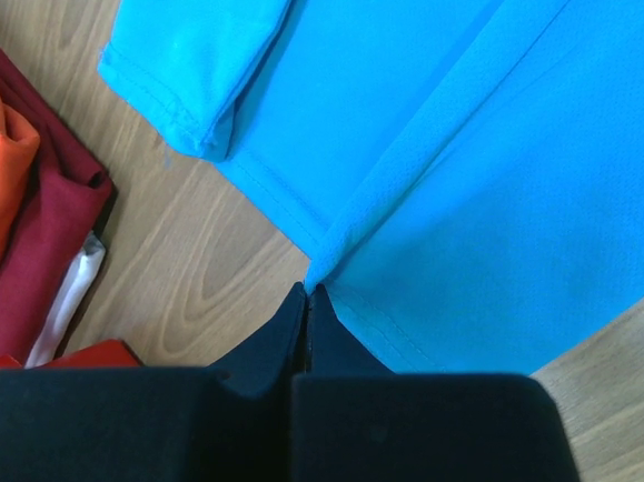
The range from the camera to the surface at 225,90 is one hundred eighty-seven millimetres.
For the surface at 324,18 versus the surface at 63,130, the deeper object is the surface at 63,130.
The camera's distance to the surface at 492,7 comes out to one hundred forty-three millimetres.
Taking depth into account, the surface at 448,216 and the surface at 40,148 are two hundred twenty-two millimetres apart.
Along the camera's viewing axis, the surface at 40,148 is two hundred forty millimetres out.
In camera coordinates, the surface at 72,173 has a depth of two hundred fifty millimetres.
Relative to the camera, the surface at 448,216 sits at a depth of one hundred sixty millimetres.
